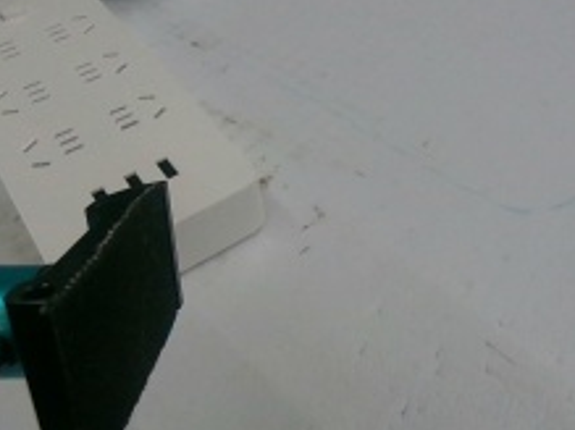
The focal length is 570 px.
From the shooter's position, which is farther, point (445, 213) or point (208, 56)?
point (208, 56)

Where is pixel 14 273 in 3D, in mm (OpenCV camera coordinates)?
(-39, 9, 86)

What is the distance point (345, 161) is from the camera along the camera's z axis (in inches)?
10.88

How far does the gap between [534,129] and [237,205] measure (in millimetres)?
159

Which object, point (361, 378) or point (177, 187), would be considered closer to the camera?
point (361, 378)

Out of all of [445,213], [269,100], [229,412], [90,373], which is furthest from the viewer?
[269,100]

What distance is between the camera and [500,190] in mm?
257

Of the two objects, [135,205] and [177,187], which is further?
[177,187]

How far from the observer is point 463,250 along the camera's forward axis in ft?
0.77

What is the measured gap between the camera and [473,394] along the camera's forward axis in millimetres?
194

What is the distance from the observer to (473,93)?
30.4cm

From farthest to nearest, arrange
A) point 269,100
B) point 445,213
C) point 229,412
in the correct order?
point 269,100 > point 445,213 > point 229,412

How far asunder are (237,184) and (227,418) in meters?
0.09

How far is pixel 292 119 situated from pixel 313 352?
0.13 meters

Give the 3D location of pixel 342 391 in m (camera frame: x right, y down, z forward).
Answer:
(0.020, 0.063, 0.199)

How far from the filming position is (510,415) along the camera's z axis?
0.19 metres

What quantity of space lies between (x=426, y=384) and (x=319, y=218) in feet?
0.29

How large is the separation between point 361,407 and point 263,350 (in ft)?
0.14

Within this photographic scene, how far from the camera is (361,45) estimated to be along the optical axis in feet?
1.11

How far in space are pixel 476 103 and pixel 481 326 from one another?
13.7 centimetres

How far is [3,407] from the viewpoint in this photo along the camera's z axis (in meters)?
0.21

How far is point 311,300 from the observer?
0.740 feet

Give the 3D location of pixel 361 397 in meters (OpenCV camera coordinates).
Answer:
(0.026, 0.065, 0.198)
